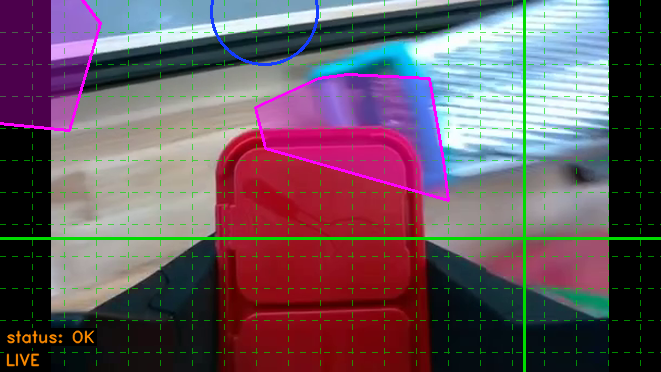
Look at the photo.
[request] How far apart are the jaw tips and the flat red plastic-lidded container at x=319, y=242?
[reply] 3.6 cm.
